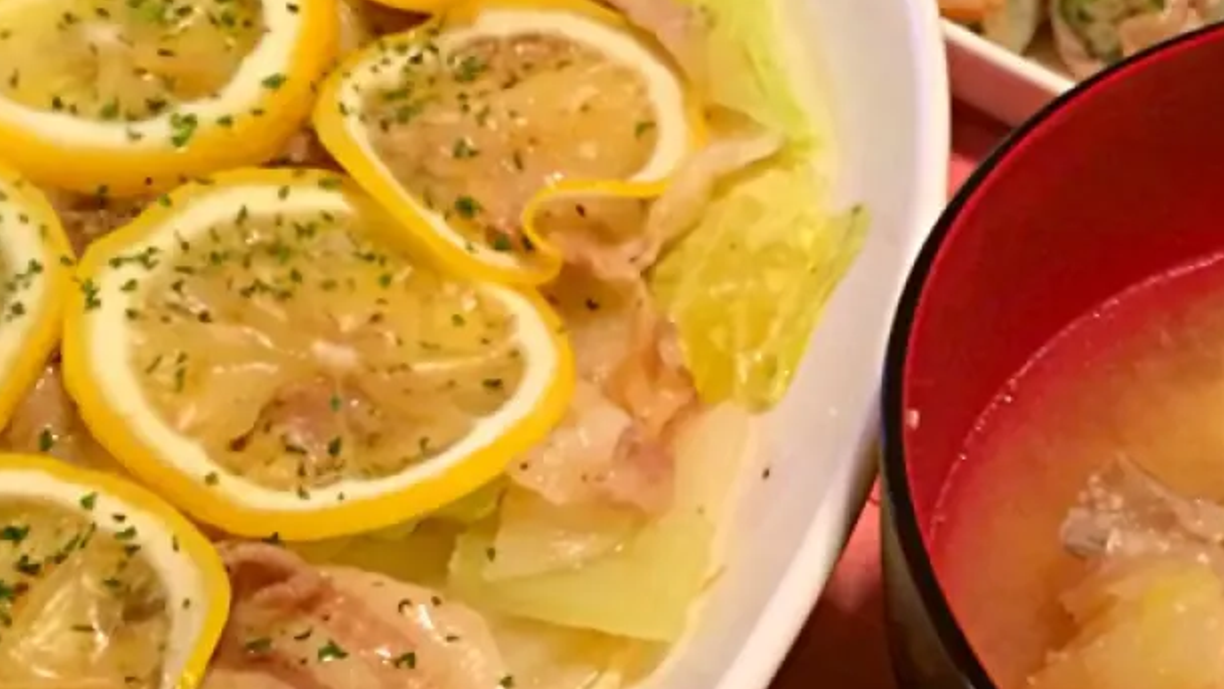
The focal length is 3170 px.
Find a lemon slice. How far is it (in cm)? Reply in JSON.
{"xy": [304, 359], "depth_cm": 41.7}
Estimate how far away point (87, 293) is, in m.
0.417
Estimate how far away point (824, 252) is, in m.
0.432
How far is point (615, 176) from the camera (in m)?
0.455
